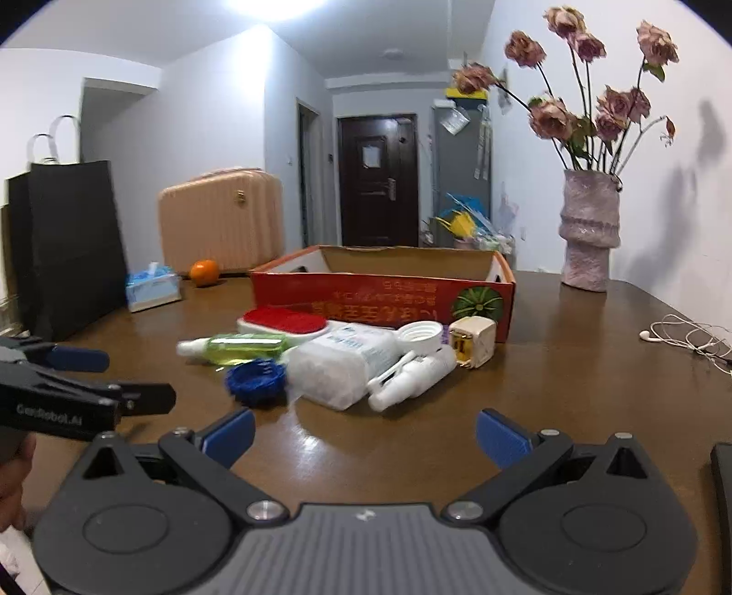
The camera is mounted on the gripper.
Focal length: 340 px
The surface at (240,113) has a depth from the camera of 250.2 cm.
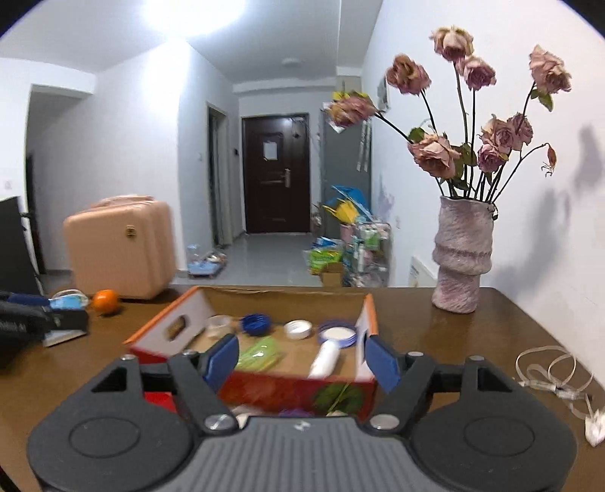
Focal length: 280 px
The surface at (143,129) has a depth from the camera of 240.6 cm.
